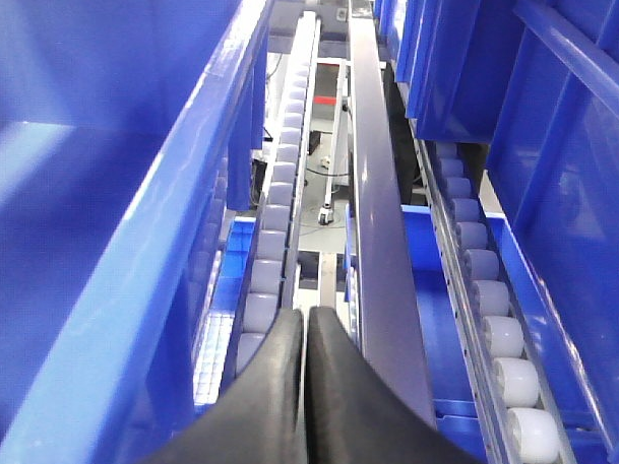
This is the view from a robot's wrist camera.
pixel (346,371) observed depth:
86 mm
depth reading for pixel (188,312):
210 mm
distance camera to pixel (62,41):
450 mm
pixel (188,312) to pixel (346,371) straight line:
137 mm
camera distance difference pixel (51,253) vs pixel (177,356):
166 mm
pixel (604,344) → pixel (471,333) length:
96 mm
